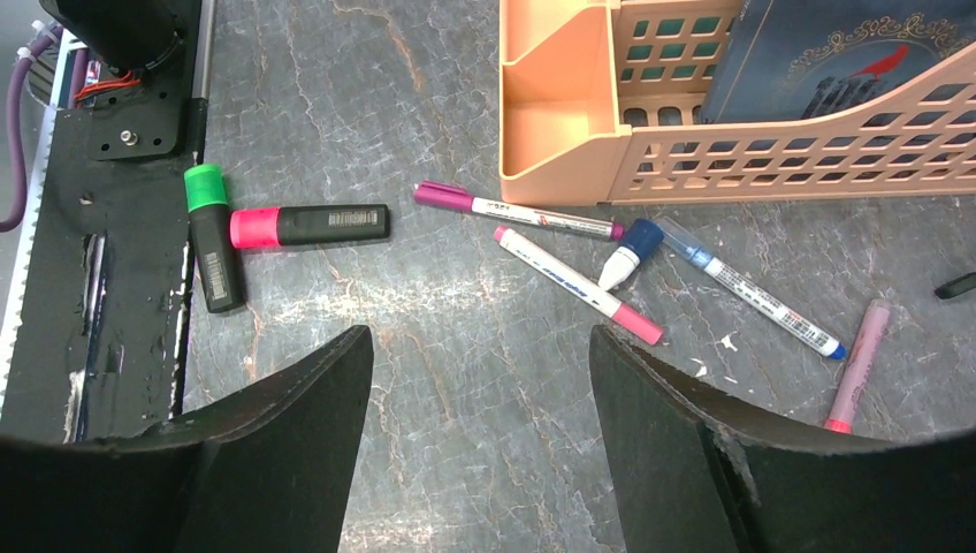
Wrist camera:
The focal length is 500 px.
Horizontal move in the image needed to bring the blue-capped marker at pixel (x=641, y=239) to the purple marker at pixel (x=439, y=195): left.
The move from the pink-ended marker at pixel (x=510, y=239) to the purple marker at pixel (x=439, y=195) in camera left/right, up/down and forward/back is 48 millimeters left, 31 millimeters up and 12 millimeters forward.
